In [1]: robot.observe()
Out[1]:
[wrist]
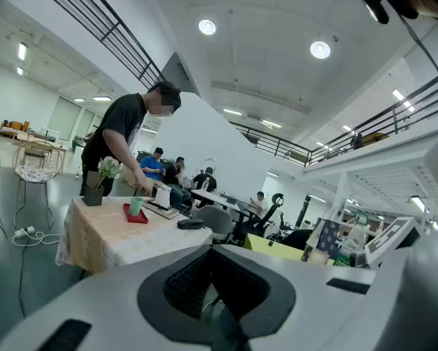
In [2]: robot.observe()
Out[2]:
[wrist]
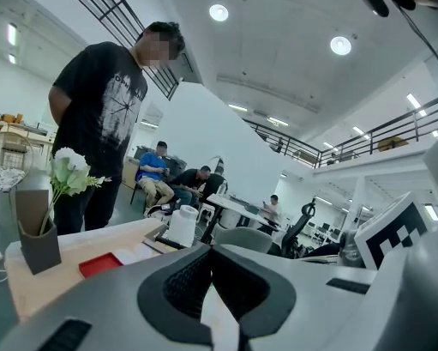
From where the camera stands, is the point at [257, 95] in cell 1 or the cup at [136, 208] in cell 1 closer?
The cup at [136, 208] in cell 1
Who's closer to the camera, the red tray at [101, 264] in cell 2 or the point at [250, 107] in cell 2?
The red tray at [101, 264] in cell 2
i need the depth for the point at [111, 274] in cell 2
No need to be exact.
5 cm
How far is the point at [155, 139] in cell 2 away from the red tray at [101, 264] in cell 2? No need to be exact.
404 cm
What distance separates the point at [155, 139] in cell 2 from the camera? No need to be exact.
364 cm
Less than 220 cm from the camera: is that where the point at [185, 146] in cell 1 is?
No
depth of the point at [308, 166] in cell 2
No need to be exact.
494 cm
